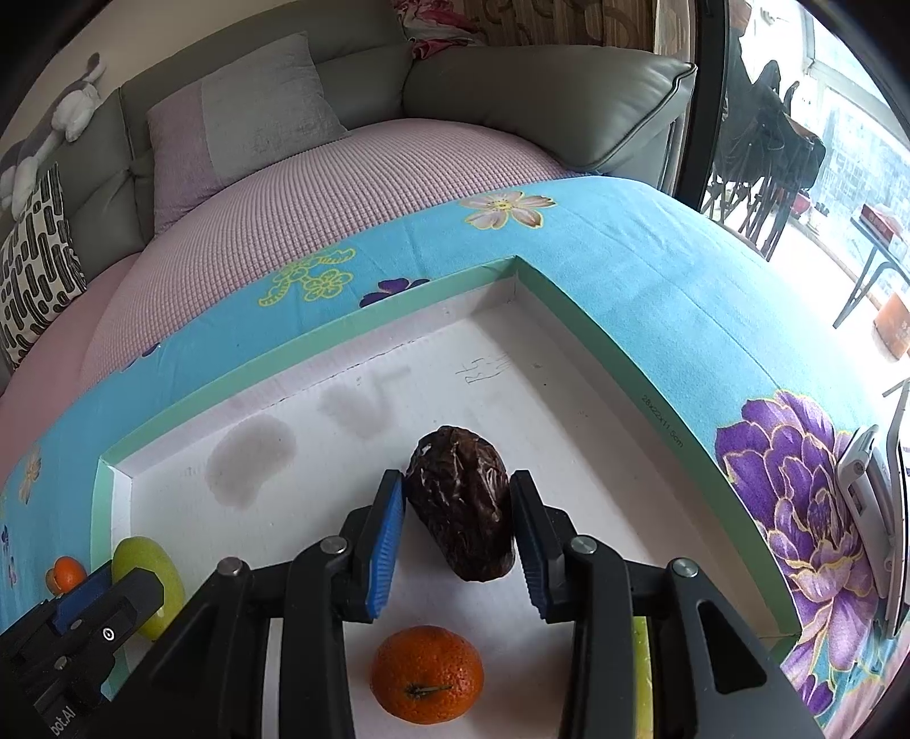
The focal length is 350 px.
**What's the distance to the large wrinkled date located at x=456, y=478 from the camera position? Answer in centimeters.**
10.8 cm

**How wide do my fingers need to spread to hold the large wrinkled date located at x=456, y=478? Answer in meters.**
0.031 m

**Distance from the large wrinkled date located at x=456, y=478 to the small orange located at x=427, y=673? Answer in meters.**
0.063 m

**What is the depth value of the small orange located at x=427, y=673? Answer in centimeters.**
7.5 cm

